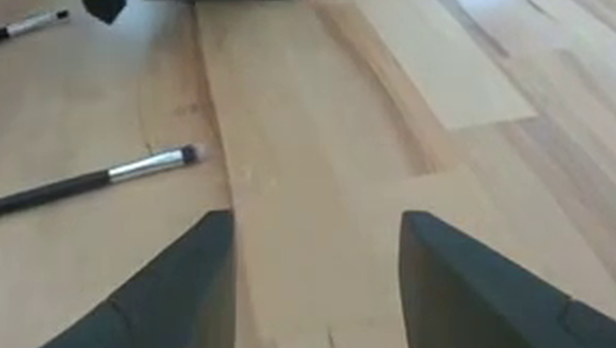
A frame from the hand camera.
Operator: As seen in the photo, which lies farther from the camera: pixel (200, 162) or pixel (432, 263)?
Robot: pixel (200, 162)
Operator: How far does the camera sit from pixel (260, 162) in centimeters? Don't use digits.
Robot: twenty-nine centimetres
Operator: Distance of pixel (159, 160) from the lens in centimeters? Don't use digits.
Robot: twenty-nine centimetres
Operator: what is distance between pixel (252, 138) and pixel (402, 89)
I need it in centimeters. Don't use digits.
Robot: eight centimetres
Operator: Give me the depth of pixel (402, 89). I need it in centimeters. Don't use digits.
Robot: thirty-two centimetres
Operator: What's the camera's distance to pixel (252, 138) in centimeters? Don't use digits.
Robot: thirty centimetres
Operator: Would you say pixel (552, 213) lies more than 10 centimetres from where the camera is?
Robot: yes
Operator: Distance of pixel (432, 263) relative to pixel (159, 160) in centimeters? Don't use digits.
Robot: twenty-one centimetres
